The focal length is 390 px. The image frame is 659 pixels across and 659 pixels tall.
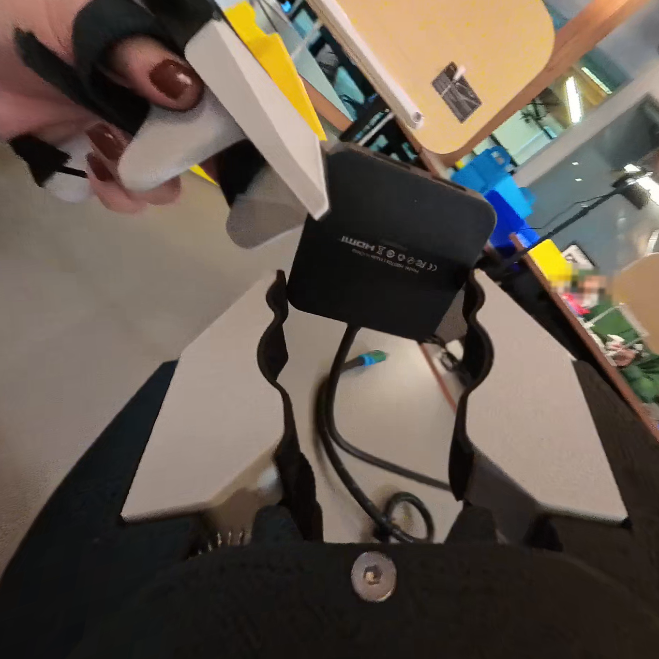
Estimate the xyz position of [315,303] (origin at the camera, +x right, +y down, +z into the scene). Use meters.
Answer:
(-0.003, -0.010, 0.139)

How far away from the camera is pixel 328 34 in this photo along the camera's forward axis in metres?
2.571

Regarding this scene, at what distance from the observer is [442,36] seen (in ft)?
1.546

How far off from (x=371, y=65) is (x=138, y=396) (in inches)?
20.65

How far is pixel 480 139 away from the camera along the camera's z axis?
269.8 centimetres

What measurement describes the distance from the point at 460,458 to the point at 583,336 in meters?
1.634

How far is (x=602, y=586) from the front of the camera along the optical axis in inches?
1.88

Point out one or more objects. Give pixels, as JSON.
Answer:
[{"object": "thin black lead", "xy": [340, 404]}]

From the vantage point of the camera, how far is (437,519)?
330mm

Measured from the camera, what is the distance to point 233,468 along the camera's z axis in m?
0.072

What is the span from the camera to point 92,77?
12.9 centimetres

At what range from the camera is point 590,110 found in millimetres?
3273

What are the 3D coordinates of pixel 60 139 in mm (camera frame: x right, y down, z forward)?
(-114, -83, 181)

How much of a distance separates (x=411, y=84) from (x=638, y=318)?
4.522 feet

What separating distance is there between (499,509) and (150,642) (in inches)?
2.08
